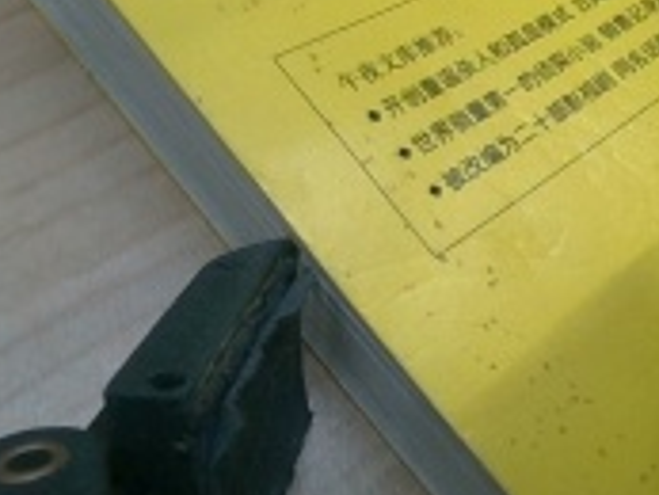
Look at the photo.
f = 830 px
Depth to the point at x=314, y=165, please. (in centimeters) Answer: About 9.2 cm
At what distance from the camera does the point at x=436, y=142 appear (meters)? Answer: About 0.096 m
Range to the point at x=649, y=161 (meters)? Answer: About 0.102 m
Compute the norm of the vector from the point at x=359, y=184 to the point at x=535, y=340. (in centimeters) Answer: About 2.6 cm
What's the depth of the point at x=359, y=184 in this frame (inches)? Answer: About 3.6 in
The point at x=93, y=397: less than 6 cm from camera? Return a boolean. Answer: False
